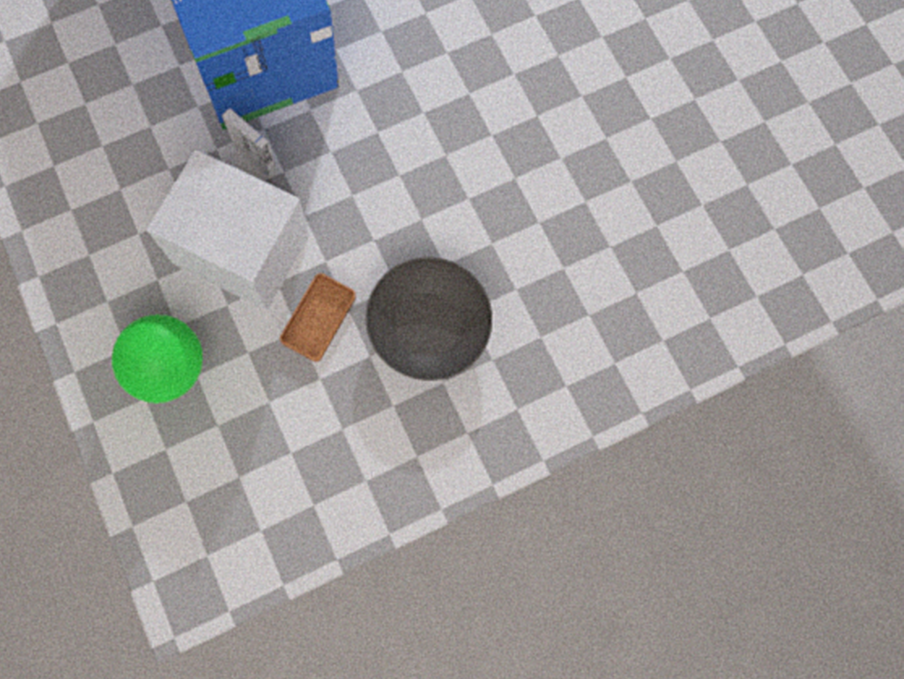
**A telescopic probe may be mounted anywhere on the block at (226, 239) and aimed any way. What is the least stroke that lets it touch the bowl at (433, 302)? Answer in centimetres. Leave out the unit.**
7.2

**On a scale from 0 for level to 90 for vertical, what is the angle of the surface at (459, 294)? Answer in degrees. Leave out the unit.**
39

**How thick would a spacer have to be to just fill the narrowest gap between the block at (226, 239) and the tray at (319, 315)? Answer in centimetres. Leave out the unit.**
2.1

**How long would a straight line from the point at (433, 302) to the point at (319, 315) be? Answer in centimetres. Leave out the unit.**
9.2

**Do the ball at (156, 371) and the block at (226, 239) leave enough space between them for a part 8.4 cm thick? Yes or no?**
No

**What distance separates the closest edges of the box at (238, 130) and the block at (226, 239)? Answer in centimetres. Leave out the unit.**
3.0

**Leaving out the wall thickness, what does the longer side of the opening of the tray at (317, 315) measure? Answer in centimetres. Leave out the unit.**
6.2

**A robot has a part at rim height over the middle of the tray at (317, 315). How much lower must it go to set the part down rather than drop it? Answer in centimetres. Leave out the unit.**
0.8

